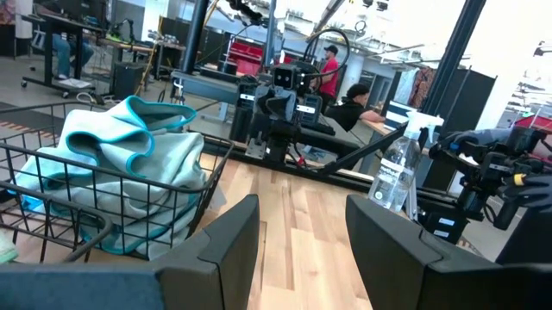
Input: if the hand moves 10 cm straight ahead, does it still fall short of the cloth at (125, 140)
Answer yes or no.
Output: yes
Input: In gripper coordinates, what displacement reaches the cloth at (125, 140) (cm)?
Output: 20.5 to the left, 4.4 down, 24.0 forward
